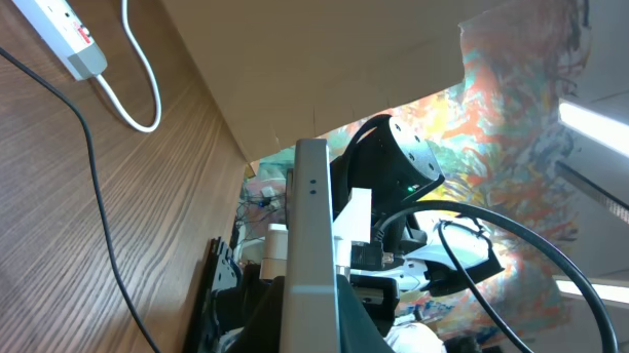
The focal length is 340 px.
Depth of point (x=267, y=324) from the viewer? Reply in plain English.
Answer:
In this image, the depth of point (x=267, y=324) is roughly 6.5 centimetres.
What's the distance to point (x=269, y=88) from the camera position? Reply in plain English.
Answer:
The range from the camera to point (x=269, y=88) is 86.5 centimetres.
Could you estimate how far point (x=526, y=116) is from the camera? Reply in plain English.
Answer:
From the viewpoint of this photo, point (x=526, y=116) is 246.8 centimetres away.
